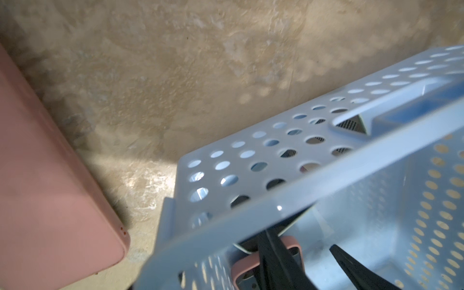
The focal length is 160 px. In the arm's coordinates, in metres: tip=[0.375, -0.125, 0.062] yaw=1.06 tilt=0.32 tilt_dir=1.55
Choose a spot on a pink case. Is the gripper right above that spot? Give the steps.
Pink case: at (65, 238)
Spot straight below the gripper: (210, 189)
Error right in the picture ~ -0.095 m
Error up in the picture ~ -0.007 m
Picture right, in the arm's axes = (cos(yaw), sin(yaw)) = (cos(1.06), sin(1.06)) = (0.489, 0.872)
Picture up, in the arm's axes = (-sin(yaw), cos(yaw)) = (-0.872, 0.489)
Move = error right * picture right + error up * picture up = -0.095 * (0.489, 0.872) + (-0.007) * (-0.872, 0.489) = (-0.040, -0.086) m
Goal = tip + move = (0.375, -0.125) + (-0.040, -0.086) = (0.335, -0.211) m
Distance to move = sqrt((-0.040)**2 + (-0.086)**2) = 0.095 m
Lined up (within 0.02 m)? 0.095 >= 0.02, so no
